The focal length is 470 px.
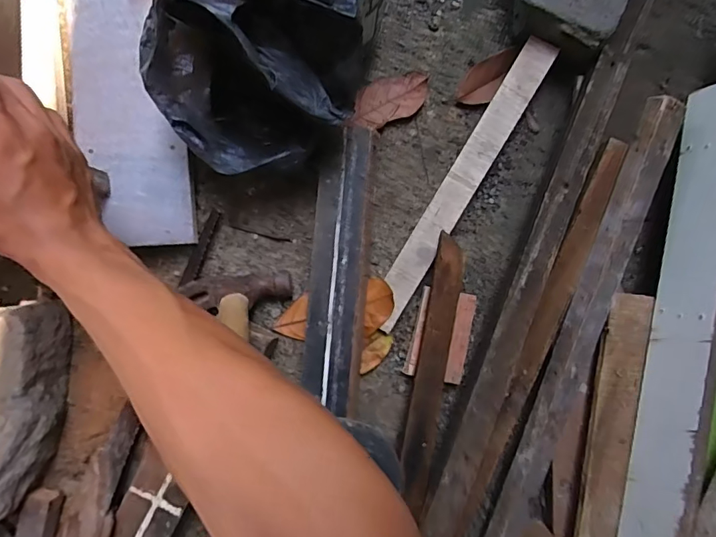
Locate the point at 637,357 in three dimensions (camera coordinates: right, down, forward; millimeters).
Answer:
(298, 95, 491)

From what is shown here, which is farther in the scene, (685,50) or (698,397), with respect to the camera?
(685,50)

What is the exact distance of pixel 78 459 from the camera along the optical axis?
521 millimetres

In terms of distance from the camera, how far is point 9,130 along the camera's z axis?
28.0 cm

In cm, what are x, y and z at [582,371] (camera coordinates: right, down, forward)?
(23.9, 10.9, 49.0)

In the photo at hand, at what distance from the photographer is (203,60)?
435 mm

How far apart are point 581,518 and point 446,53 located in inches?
20.70

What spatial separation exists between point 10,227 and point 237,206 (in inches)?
9.91

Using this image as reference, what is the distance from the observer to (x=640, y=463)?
0.48 meters

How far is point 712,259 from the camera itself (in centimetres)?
43.8

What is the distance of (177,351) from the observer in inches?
9.42

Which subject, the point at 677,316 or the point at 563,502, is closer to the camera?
the point at 677,316

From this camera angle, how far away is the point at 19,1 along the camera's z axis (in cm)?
48.6

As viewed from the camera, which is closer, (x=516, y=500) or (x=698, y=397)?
(x=698, y=397)

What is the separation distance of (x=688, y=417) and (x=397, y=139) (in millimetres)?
404

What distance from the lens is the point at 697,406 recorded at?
1.407ft

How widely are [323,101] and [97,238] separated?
214mm

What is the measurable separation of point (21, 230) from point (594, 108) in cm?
50.8

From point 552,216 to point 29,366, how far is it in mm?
528

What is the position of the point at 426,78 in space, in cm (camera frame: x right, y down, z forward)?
(7.6, -21.0, 51.7)

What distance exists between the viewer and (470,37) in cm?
52.7
